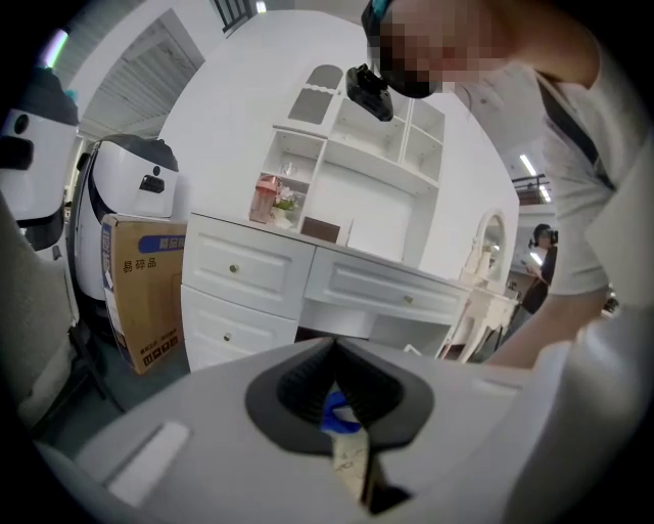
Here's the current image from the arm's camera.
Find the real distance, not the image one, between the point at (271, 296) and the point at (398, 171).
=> It comes to 90.4cm.
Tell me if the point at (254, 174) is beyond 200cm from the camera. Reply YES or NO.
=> NO
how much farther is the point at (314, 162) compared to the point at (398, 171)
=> Depth difference is 12.0cm.
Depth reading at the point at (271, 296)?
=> The depth is 39.8cm.
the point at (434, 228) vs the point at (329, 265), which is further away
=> The point at (434, 228) lies farther out.
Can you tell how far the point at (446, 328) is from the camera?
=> About 52.7cm.
